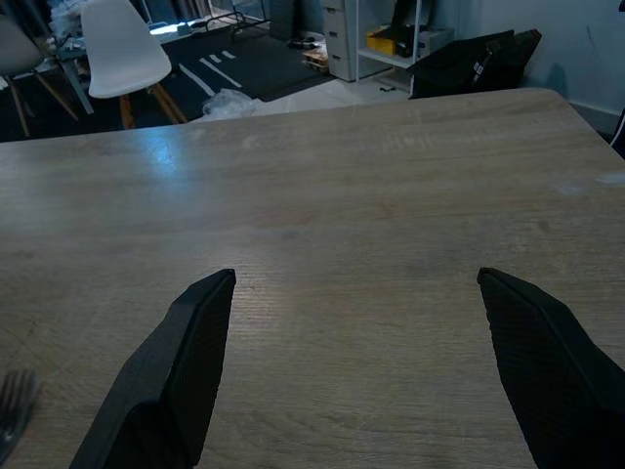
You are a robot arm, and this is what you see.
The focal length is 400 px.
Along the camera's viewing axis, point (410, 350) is 231 mm out.
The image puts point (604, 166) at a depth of 340 mm.
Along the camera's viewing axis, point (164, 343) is 75 mm out.
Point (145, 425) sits 65 mm from the camera.
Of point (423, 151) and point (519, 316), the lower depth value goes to point (519, 316).
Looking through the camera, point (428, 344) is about 232 mm away.
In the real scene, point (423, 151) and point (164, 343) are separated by 369 mm, point to point.
